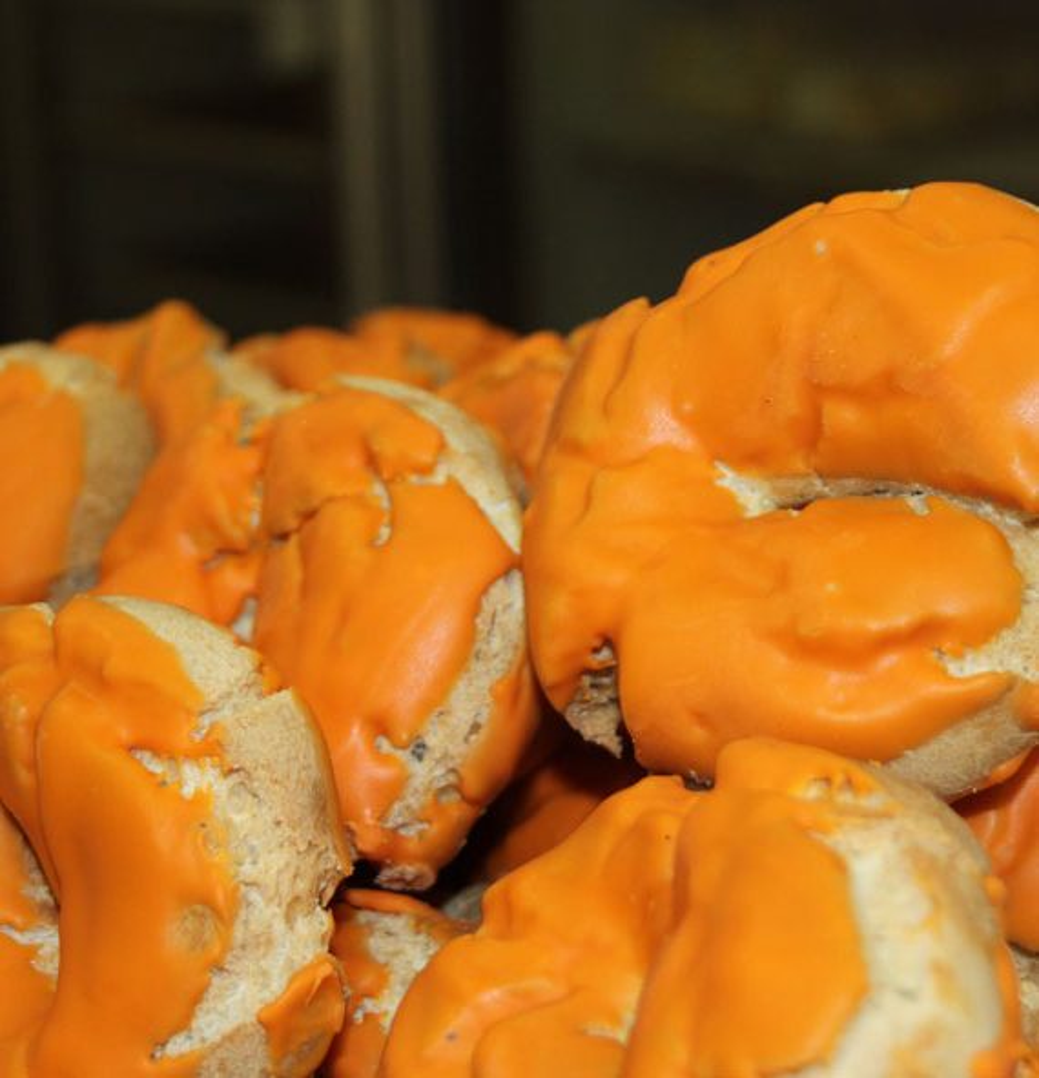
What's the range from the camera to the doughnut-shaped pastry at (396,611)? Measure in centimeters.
43.1cm.
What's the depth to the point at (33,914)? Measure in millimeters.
414mm.
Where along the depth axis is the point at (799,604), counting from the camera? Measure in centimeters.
39.3cm.
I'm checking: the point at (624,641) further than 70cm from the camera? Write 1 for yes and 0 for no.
0
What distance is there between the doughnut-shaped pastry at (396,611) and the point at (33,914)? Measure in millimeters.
74mm.
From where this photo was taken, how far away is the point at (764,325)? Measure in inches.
16.1in.
